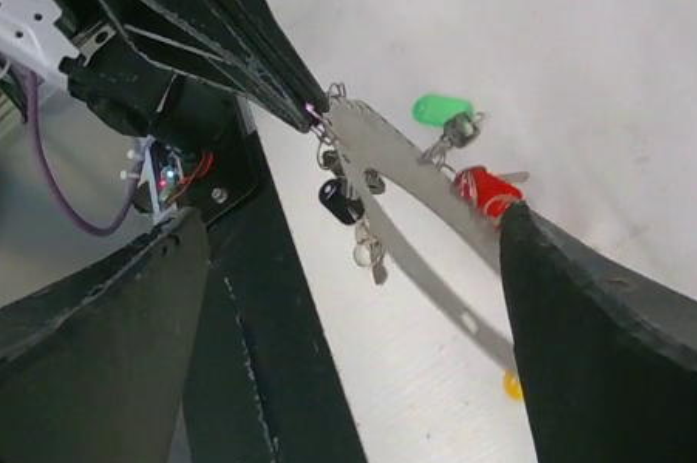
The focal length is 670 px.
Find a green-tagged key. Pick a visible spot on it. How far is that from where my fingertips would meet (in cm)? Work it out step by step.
Where the fingertips would meet: at (352, 220), depth: about 14.9 cm
Green-tagged key: at (436, 107), depth: about 48.2 cm
Forward = object depth - fingertip depth = 48.2 - 14.9 = 33.3 cm
Right of the fingertips: about 5.7 cm
Down from the fingertips: about -4.1 cm
Straight-line distance = sqrt(forward^2 + right^2 + down^2) = sqrt(33.3^2 + 5.7^2 + (-4.1)^2) = 34.0 cm
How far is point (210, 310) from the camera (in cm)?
51.0
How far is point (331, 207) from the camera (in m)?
0.492
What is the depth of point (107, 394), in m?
0.088
